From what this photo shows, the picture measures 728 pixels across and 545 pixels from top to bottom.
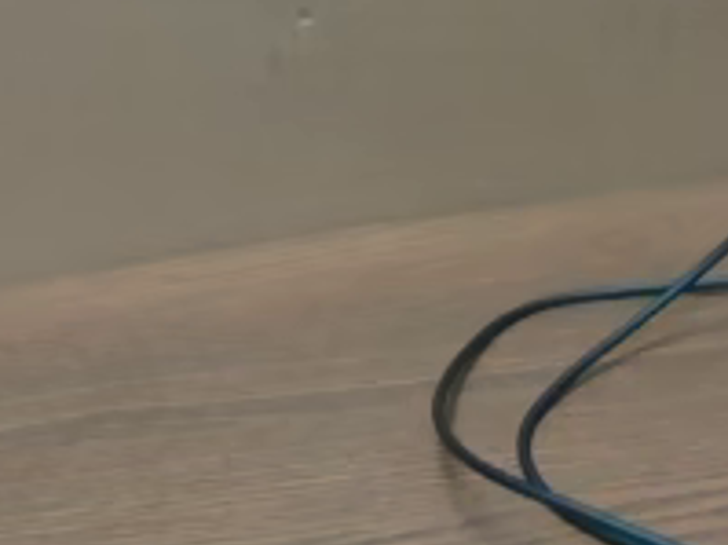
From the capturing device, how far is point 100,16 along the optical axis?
58.7 cm

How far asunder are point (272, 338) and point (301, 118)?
0.440ft

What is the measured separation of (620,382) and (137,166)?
281 mm

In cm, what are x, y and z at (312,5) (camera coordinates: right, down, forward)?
(-2.7, -13.3, 59.4)

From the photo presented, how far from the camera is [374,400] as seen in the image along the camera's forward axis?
1.579 ft

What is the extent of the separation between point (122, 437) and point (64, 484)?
0.035m

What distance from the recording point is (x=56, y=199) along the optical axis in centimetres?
62.4

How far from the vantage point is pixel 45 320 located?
0.585m

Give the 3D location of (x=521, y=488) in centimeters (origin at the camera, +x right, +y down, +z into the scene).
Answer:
(5.2, 7.3, 41.0)

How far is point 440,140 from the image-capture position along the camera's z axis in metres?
0.628

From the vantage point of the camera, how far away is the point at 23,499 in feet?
1.466

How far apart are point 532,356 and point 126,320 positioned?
0.654 feet

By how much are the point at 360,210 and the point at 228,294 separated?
96mm

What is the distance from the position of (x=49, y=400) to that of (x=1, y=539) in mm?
95

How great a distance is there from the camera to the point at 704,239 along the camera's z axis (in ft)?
1.884

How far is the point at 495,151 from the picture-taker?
2.075 ft

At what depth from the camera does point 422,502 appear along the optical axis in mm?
418

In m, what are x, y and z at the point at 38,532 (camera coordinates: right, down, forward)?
(-0.121, 0.096, 0.426)
